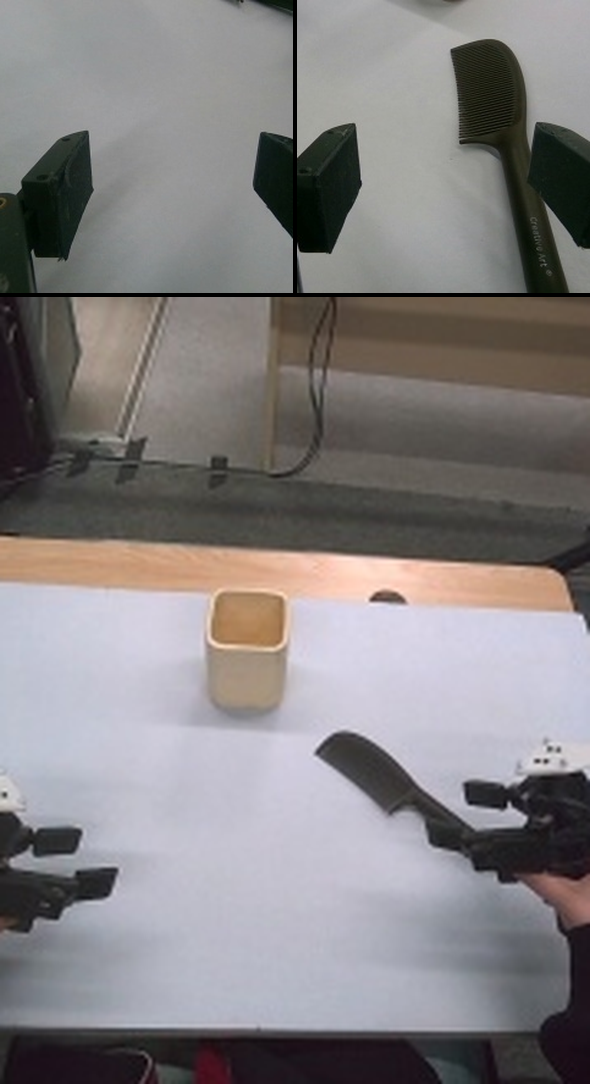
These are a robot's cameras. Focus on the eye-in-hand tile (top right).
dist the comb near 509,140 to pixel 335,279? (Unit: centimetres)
14.3 cm
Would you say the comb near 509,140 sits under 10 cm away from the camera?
no
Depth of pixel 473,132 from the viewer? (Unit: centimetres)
19.4 cm
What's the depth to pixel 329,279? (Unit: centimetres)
16.4 cm
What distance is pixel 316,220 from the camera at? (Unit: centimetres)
6.9 cm
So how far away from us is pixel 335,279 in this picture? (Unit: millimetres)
164 mm
